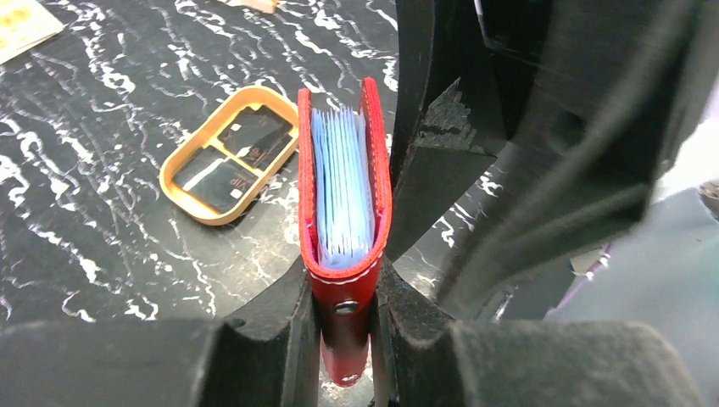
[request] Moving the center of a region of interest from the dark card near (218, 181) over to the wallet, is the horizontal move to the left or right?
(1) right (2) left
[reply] (1)
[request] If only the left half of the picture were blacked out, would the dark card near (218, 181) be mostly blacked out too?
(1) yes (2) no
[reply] (1)
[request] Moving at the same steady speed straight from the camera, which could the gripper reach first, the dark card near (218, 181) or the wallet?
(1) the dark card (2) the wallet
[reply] (2)
